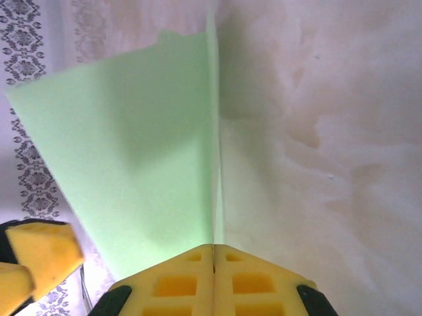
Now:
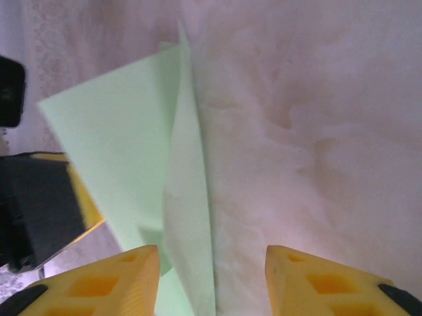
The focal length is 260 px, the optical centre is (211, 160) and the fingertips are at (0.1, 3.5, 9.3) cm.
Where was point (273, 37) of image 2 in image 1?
[295, 27]
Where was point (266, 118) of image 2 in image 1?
[286, 133]
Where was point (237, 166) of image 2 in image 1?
[252, 191]
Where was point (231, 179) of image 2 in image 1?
[247, 205]
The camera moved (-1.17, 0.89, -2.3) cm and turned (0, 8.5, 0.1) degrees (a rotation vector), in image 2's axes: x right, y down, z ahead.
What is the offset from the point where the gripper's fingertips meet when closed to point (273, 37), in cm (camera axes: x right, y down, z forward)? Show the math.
Same point in image 1: (295, 27)
Lens distortion: small
Without the rotation = (295, 27) rotated by (0, -8.5, -0.1) degrees = (254, 32)
Shift in x = 254 - 273 = -19 px
Pixels from centre = 254 - 211 = 43 px
Depth = (focal length * move right - pixels from centre * move ahead) / shift = (260 * (-1.17) - 43 * (-2.3)) / (-19) = (-304.2 - (-98.9)) / (-19) = -205.3 / (-19) = 10.8 cm
Right of the camera = (x - centre x) * depth / focal length = (273 - 211) * 10.8 / 260 = 2.6 cm
Down from the camera = (y - centre y) * depth / focal length = (37 - 160) * 10.8 / 260 = -5.1 cm
Offset = (right, down, depth) - fingertips = (2.6, -5.1, 10.8) - (0.1, 3.5, 9.3) = (2.5, -8.6, 1.5) cm
Between the fingers? no
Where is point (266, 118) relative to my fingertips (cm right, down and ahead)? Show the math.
Same point in image 1: (286, 133)
Lens distortion: small
Without the rotation = (286, 133) rotated by (0, -8.5, -0.1) degrees = (246, 134)
Shift in x = 246 - 266 = -20 px
Pixels from centre = 246 - 211 = 35 px
Depth = (focal length * move right - pixels from centre * move ahead) / shift = (260 * (-1.17) - 35 * (-2.3)) / (-20) = (-304.2 - (-80.5)) / (-20) = -223.7 / (-20) = 11.2 cm
Right of the camera = (x - centre x) * depth / focal length = (266 - 211) * 11.2 / 260 = 2.4 cm
Down from the camera = (y - centre y) * depth / focal length = (118 - 160) * 11.2 / 260 = -1.8 cm
Offset = (right, down, depth) - fingertips = (2.4, -1.8, 11.2) - (0.1, 3.5, 9.3) = (2.3, -5.3, 1.9) cm
Between the fingers? no
